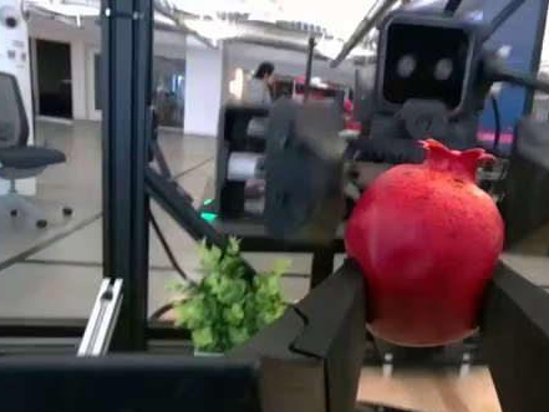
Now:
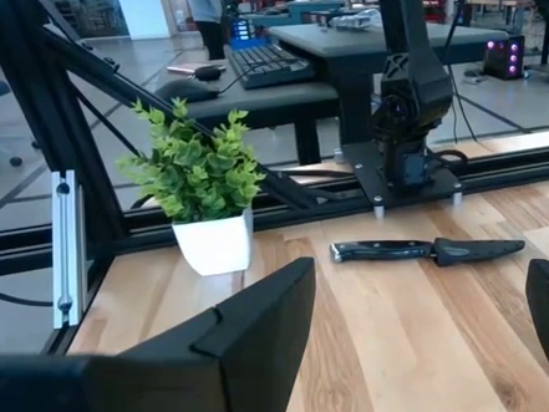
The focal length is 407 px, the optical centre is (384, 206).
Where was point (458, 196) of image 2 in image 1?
[466, 367]
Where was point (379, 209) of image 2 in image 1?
[387, 368]
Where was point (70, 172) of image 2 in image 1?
[119, 280]
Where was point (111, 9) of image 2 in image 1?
[175, 106]
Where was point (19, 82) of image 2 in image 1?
[110, 201]
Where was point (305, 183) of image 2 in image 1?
hidden
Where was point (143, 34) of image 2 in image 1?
[195, 130]
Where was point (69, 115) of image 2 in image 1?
[137, 232]
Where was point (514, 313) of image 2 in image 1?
out of view
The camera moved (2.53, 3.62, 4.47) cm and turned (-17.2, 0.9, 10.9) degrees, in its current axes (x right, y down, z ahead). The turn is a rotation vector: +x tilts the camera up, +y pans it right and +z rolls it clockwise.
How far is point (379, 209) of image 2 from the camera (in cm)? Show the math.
Same point in image 1: (387, 368)
Lens distortion: small
With the camera's turn undone = (387, 368) rotated by (17.2, -0.9, -10.9) degrees = (398, 236)
Disparity in y = 236 - 209 = 27 px
Pixels from centre = 236 - 206 = 30 px
Depth = (focal length * move down - pixels from centre * move ahead) / disparity = (407 * 3.62 - 30 * 4.47) / 27 = (1473.34 - 134.1) / 27 = 1339.24 / 27 = 49.6 cm
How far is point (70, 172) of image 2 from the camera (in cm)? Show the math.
Same point in image 1: (119, 280)
Lens distortion: small
With the camera's turn undone = (119, 280) rotated by (17.2, -0.9, -10.9) degrees = (124, 206)
Disparity in x = 124 - 70 = 54 px
Pixels from centre = 124 - 384 = -260 px
Depth = (focal length * move right - pixels from centre * move ahead) / disparity = (407 * 2.53 - (-260) * 4.47) / 54 = (1029.71 - (-1162.2)) / 54 = 2191.91 / 54 = 40.6 cm
